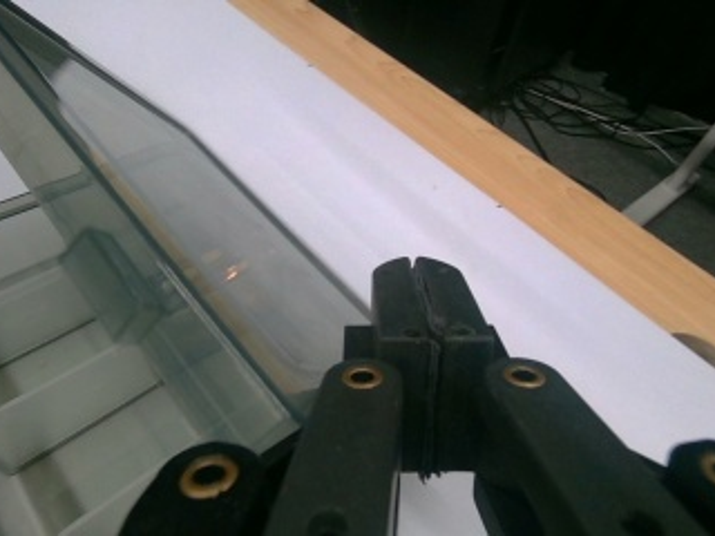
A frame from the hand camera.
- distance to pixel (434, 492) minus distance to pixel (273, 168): -0.11 m
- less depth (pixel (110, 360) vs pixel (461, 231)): Pixel (110, 360)
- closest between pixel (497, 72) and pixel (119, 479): Pixel (119, 479)
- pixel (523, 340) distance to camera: 0.26 m
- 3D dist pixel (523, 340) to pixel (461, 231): 0.08 m
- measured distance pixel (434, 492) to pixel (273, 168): 0.22 m
